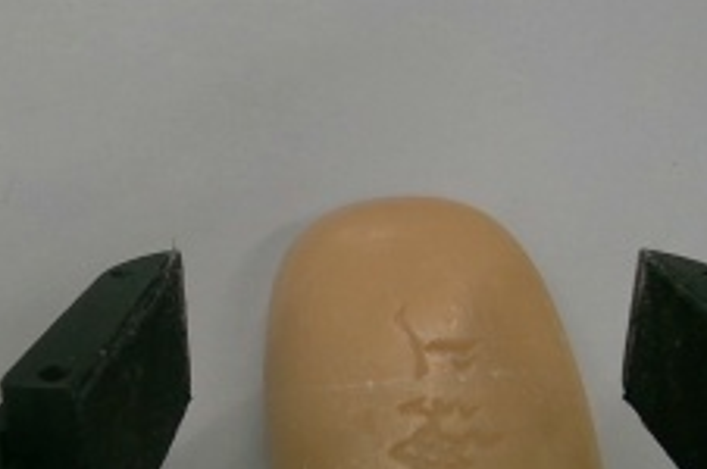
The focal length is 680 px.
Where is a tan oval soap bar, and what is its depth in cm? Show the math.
Position in the image: (439, 467)
Edges: (267, 414), (586, 414)
Size in pixels = 586 - 267 = 319 px
Actual size ≈ 5.5 cm
Depth = focal length · actual size / size in pixels = 680 · 5.5 / 319 = 11.7 cm
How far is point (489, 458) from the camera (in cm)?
11.0
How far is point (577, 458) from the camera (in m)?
0.112
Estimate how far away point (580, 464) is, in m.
0.112
